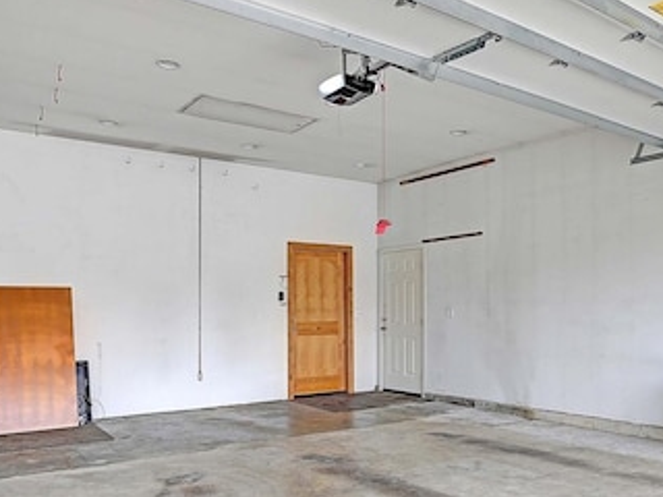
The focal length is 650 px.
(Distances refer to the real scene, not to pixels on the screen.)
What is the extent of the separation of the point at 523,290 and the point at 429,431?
2072 millimetres

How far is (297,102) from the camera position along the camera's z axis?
595 cm

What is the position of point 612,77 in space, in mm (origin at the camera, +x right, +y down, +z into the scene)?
(1895, -1139, 4377)

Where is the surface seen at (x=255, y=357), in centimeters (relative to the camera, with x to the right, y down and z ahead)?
(-97, 144, 850)

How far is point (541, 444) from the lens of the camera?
18.9ft

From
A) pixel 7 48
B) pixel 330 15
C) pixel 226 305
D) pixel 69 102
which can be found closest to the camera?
pixel 330 15

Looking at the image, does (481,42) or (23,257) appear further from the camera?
(23,257)

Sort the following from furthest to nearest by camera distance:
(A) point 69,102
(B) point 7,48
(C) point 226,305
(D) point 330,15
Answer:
(C) point 226,305 → (A) point 69,102 → (B) point 7,48 → (D) point 330,15

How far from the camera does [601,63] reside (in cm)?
425

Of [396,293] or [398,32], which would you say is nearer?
[398,32]

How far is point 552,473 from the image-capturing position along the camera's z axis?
4721mm

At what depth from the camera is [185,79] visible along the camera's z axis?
5455 mm

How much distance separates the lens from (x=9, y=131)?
7139 millimetres

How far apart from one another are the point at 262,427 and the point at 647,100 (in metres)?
4.70

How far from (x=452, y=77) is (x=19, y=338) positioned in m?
5.05

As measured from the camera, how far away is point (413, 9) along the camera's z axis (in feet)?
12.3

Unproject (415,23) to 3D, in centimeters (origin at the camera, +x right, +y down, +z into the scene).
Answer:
(50, -130, 394)

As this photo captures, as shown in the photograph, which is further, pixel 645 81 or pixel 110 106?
pixel 110 106

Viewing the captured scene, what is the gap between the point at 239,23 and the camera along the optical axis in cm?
436

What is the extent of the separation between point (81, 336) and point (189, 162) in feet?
7.87

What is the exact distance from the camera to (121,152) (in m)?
7.76

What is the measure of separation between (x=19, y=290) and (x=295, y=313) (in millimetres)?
3317

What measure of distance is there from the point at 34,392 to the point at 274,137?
361 centimetres
